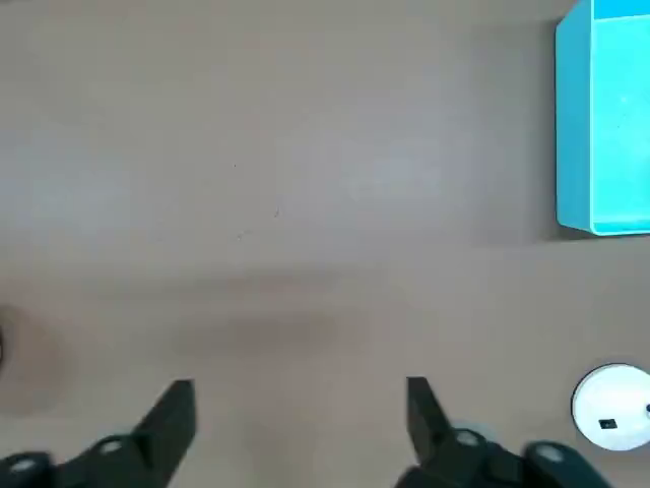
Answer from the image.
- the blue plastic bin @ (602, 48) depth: 572 mm
